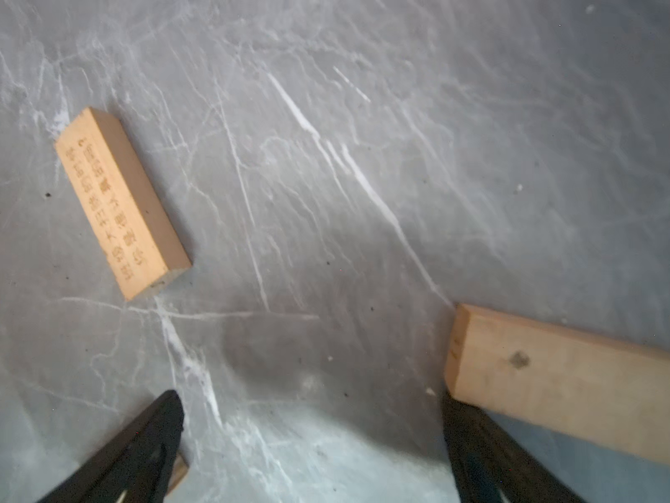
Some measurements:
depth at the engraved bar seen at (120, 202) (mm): 107
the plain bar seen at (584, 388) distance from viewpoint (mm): 86
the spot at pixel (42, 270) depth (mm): 134
